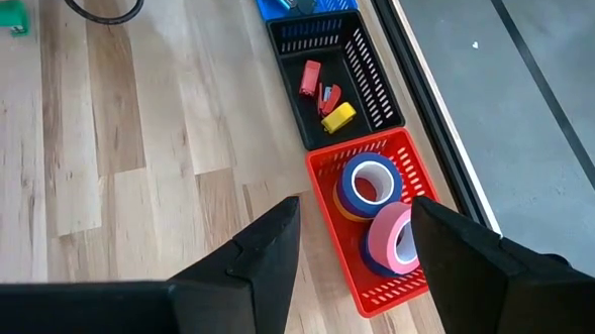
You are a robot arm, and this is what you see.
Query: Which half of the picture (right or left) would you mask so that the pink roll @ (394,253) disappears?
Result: right
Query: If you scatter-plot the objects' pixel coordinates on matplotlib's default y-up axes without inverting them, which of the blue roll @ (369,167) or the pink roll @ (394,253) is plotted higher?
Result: the pink roll
